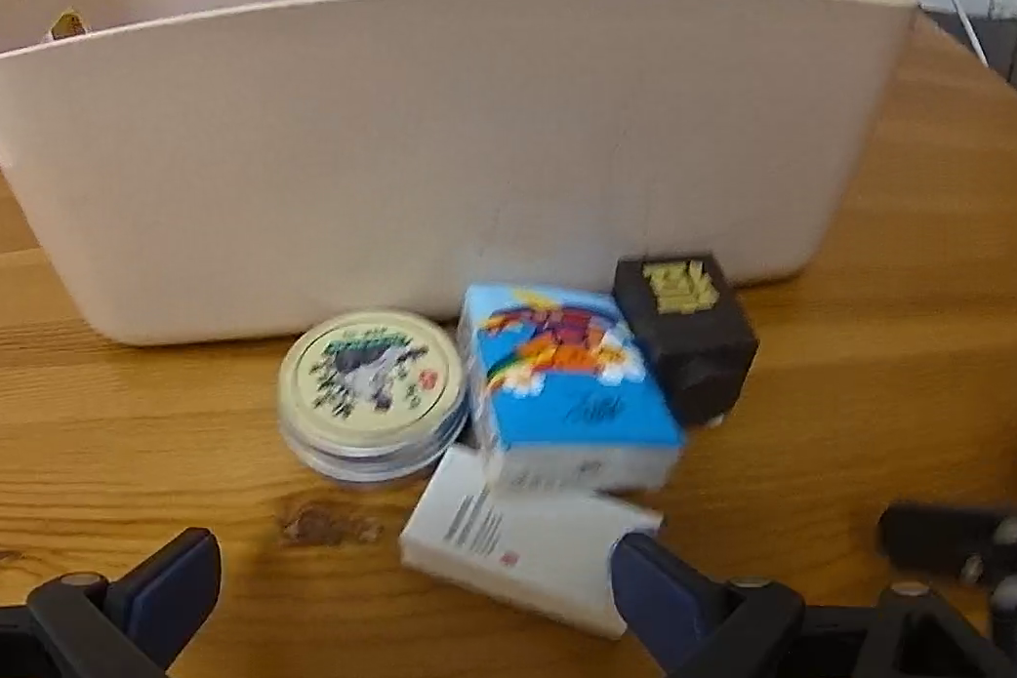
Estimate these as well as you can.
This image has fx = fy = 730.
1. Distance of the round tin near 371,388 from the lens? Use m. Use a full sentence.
From the lens, the round tin near 371,388 is about 0.197 m away.
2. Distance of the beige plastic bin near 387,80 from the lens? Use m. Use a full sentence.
From the lens, the beige plastic bin near 387,80 is about 0.155 m away.
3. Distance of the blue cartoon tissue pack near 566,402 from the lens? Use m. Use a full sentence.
From the lens, the blue cartoon tissue pack near 566,402 is about 0.174 m away.
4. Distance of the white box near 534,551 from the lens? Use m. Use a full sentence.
From the lens, the white box near 534,551 is about 0.166 m away.
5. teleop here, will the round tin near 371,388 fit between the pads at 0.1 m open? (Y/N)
Y.
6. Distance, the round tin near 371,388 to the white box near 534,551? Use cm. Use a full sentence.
As the crow flies, the round tin near 371,388 to the white box near 534,551 is 6.3 cm.
